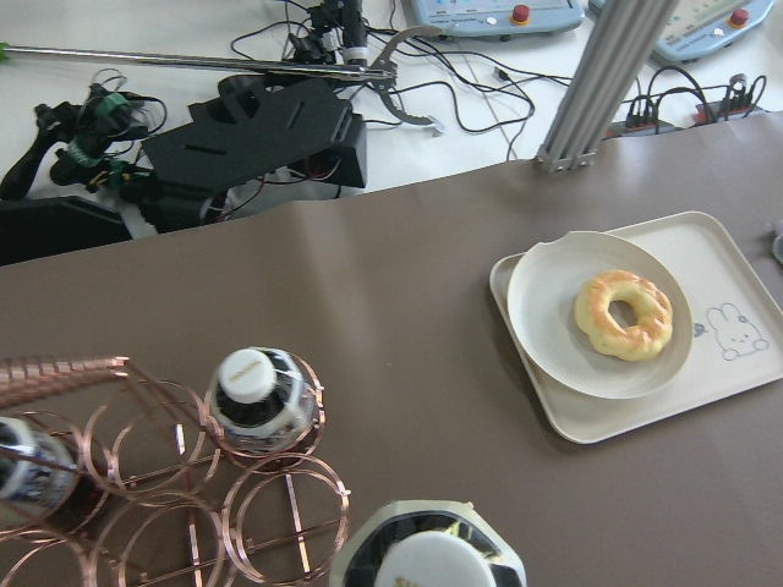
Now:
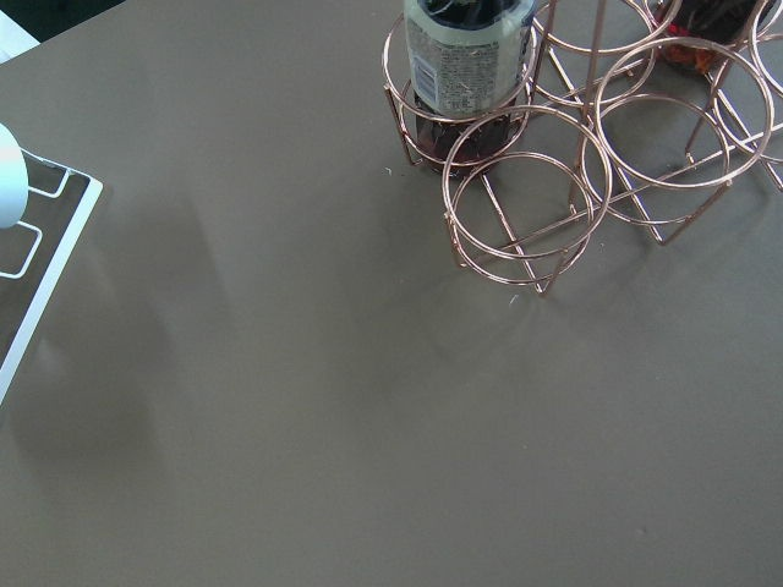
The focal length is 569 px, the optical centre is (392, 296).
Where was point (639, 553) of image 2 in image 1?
out of view
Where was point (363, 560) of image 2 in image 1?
out of view
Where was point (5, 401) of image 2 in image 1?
out of view
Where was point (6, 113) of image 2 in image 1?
out of view
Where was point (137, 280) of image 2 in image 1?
out of view
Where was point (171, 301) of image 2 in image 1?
out of view
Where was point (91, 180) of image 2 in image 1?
out of view
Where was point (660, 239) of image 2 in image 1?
out of view
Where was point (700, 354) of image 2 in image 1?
out of view
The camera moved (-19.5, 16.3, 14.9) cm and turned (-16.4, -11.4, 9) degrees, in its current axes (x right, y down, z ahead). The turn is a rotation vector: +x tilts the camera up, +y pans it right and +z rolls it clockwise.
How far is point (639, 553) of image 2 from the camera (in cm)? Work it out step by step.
Match in image 1: out of view, so can't triangulate
Depth by eye ≈ 35.7 cm
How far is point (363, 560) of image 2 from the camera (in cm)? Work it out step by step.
Match in image 1: out of view, so can't triangulate
Depth by eye ≈ 38.2 cm
